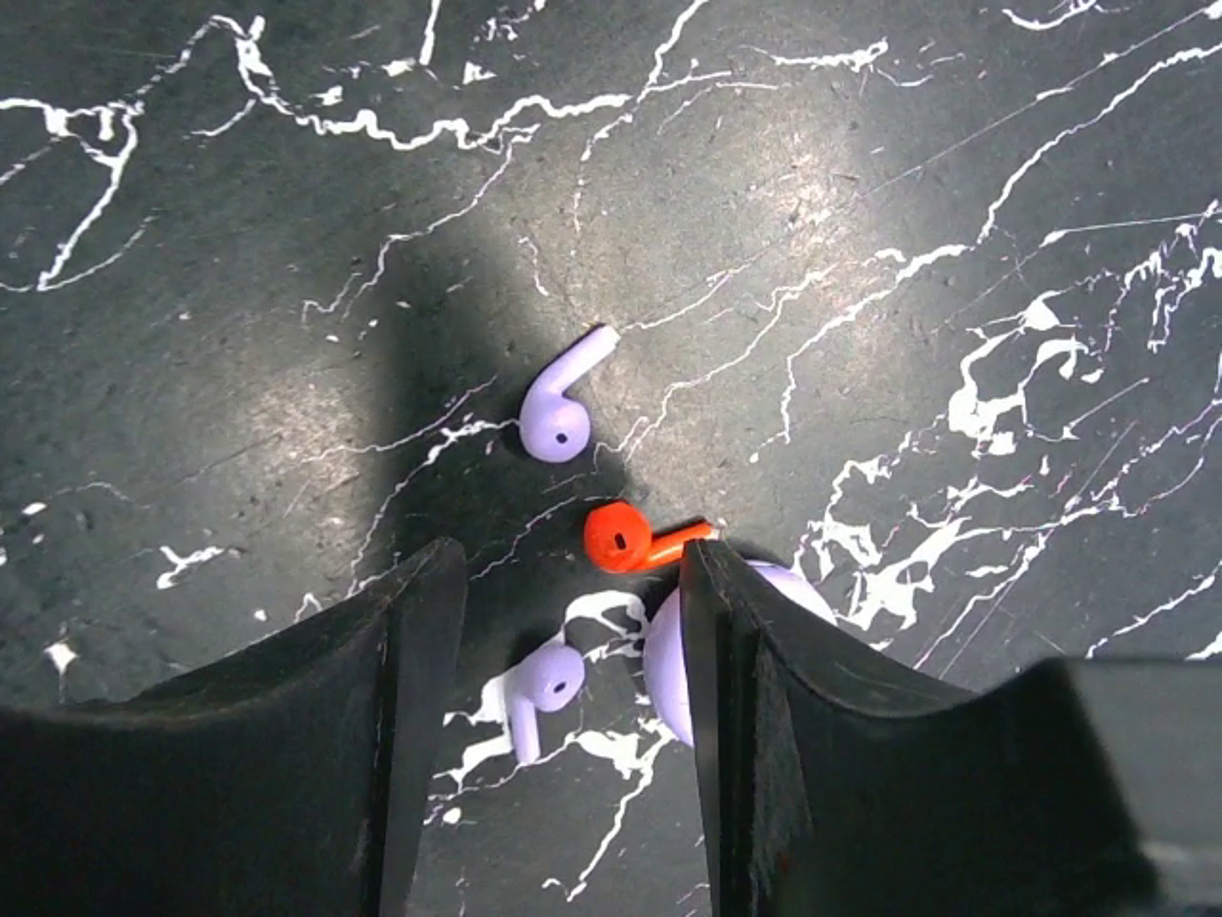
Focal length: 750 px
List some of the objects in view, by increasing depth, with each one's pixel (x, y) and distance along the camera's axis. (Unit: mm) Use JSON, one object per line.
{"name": "purple earbud", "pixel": [554, 426], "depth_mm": 162}
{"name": "purple earbud", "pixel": [552, 675], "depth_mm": 177}
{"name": "orange earbud", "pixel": [617, 537], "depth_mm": 181}

